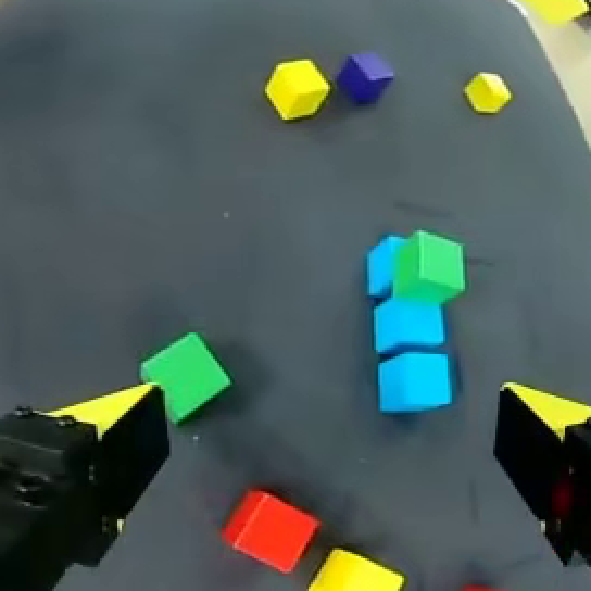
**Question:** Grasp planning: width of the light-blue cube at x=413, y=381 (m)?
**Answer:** 0.041

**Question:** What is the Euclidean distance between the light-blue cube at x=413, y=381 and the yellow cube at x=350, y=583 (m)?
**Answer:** 0.114

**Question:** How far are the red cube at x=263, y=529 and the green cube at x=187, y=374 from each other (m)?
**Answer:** 0.078

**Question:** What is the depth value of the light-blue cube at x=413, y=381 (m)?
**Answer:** 0.238

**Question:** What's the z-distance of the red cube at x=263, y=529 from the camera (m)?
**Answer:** 0.168

